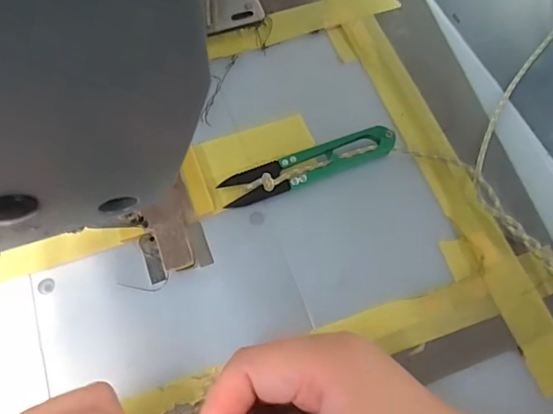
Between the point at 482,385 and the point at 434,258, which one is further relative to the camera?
the point at 434,258

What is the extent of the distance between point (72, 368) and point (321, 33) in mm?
255

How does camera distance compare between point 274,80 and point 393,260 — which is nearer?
point 393,260

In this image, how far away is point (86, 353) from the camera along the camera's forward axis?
230mm

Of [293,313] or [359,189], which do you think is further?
[359,189]

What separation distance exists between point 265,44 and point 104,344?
213 millimetres

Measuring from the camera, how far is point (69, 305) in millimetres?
239

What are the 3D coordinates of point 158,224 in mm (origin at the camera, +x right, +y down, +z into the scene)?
(-64, 9, 253)

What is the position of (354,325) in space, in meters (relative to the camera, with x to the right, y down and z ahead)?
(0.040, 0.060, 0.236)

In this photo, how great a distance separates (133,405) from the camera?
218mm

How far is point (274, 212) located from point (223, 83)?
0.095m

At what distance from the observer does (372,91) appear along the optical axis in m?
0.301

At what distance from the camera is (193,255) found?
24.7 centimetres

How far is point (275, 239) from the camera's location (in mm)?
257

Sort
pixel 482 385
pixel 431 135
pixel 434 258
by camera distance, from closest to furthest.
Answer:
1. pixel 482 385
2. pixel 434 258
3. pixel 431 135

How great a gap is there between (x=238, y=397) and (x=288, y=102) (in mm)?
189

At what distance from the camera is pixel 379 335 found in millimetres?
233

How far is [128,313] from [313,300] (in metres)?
0.096

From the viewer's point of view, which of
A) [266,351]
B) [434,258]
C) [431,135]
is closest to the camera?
[266,351]

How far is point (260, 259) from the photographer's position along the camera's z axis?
0.253 metres

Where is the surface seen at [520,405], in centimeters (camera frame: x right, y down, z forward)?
(11.9, 9.6, 22.6)

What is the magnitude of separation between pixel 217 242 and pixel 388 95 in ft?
0.479

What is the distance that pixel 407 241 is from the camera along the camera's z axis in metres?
0.258
